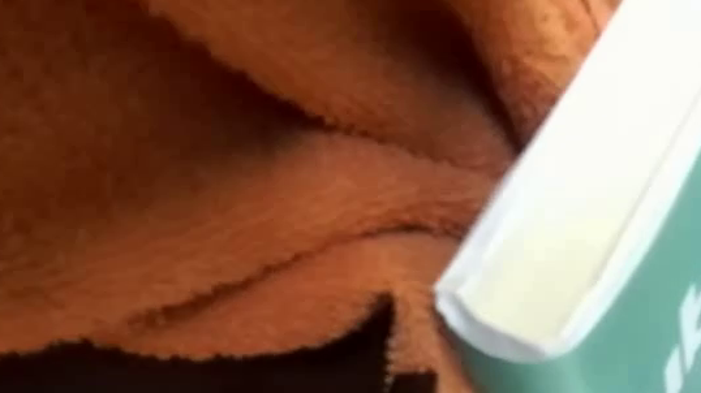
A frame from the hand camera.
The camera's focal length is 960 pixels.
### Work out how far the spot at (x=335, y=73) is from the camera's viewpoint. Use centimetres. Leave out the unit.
13.9

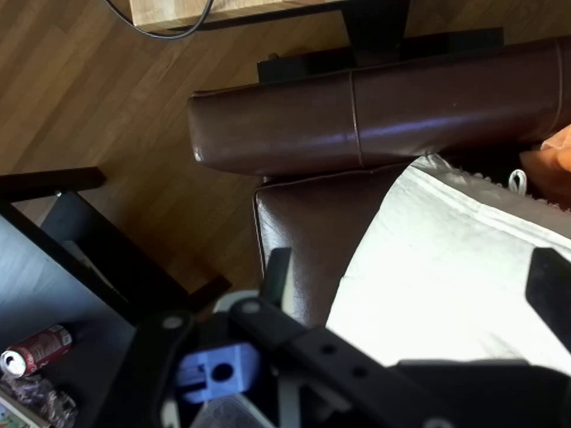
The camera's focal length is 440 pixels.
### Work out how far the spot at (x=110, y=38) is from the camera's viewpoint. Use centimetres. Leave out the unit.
137.8

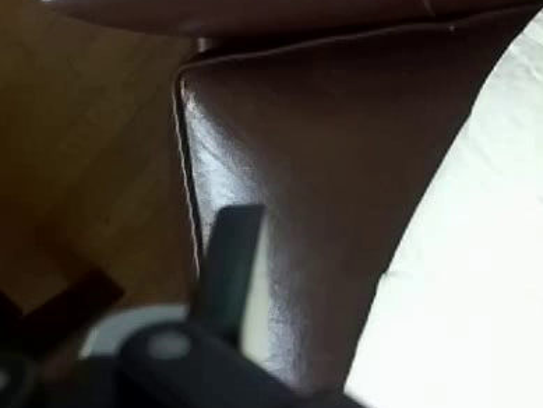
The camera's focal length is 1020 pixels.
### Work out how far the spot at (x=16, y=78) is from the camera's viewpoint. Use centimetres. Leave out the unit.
137.5

